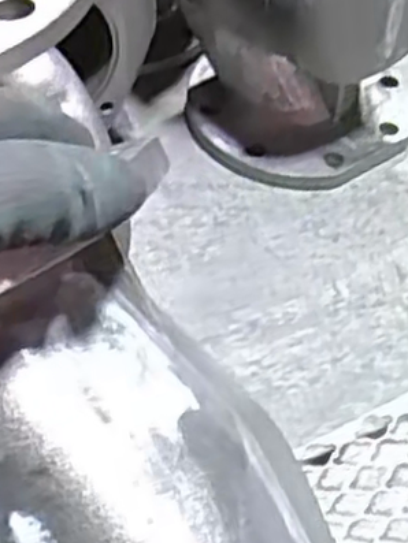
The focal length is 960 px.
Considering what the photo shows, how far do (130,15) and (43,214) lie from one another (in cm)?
48.5

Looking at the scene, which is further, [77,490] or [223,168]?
[223,168]

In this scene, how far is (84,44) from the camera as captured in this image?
2.166 feet

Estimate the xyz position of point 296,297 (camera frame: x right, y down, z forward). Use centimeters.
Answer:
(7.3, 2.0, 76.9)

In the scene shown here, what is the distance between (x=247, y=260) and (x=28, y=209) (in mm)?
545

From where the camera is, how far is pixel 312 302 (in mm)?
766

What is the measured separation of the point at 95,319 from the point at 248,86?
0.553m

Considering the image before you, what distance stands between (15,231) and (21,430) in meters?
0.078

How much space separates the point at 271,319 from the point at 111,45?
24.4 centimetres

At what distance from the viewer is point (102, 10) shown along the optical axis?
2.122ft

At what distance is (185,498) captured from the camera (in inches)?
12.08

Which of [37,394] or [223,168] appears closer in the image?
[37,394]

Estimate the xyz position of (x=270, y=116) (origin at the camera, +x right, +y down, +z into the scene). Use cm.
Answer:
(6.0, -14.0, 85.9)

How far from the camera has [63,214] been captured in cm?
25.8

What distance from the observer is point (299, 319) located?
75.6 cm

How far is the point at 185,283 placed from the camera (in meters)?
0.773

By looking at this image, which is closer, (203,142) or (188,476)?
(188,476)

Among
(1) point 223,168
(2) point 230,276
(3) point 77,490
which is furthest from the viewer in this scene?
(1) point 223,168

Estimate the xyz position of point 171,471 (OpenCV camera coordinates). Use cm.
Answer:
(-1.0, 6.4, 31.0)

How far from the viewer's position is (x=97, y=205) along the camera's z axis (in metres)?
0.267

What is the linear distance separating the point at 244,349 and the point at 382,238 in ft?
0.536

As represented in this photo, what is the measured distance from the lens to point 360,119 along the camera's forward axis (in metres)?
0.869

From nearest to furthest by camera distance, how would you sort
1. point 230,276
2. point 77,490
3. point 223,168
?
point 77,490 < point 230,276 < point 223,168
